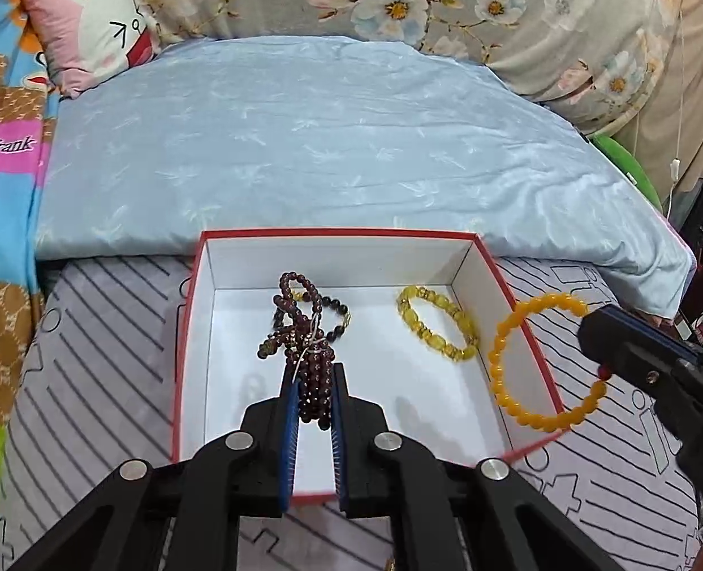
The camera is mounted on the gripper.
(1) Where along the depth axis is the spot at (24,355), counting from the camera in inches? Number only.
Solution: 8.3
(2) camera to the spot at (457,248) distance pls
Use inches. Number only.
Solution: 11.6
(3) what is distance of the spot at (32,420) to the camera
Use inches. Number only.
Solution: 6.3
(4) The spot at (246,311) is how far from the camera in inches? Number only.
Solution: 10.6
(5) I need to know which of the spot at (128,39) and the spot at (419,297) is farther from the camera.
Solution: spot at (128,39)
